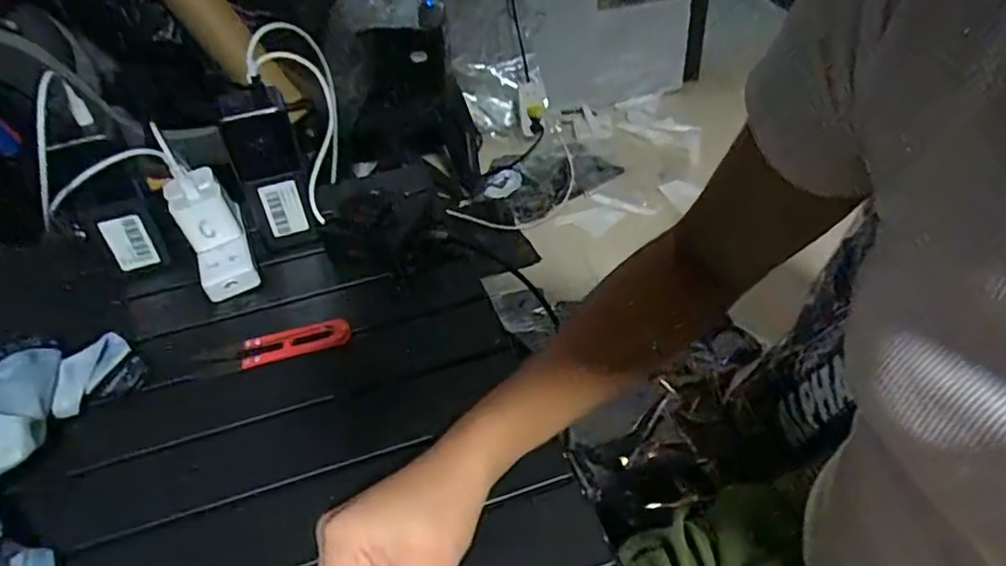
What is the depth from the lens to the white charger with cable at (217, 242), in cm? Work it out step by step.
Edges: (183, 171), (237, 295)
Actual span across the line of sight ≈ 11.4 cm
Apparent span = √((237 - 183)² + (295 - 171)²) = 135 px
Focal length ≈ 640 px
Distance from the camera = focal length · actual span / apparent span = 640 · 11.4 / 135 = 54.0 cm
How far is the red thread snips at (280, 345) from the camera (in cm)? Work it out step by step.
Edges: (193, 369), (351, 330)
Actual span across the line of sight ≈ 12.1 cm
Apparent span = √((351 - 193)² + (369 - 330)²) = 163 px
Distance from the camera = focal length · actual span / apparent span = 640 · 12.1 / 163 = 47.5 cm
